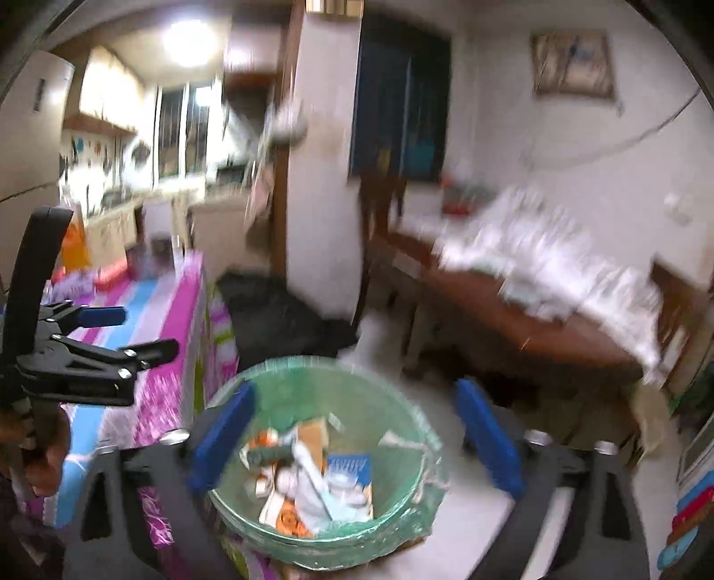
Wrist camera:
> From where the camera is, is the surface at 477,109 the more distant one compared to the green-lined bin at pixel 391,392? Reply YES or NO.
YES
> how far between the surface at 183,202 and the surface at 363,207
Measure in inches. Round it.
About 87 inches
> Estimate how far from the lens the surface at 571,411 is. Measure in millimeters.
About 1074 millimeters
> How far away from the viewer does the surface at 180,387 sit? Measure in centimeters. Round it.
About 29 centimeters
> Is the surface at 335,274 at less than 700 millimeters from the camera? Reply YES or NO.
NO
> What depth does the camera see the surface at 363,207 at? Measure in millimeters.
About 1500 millimeters
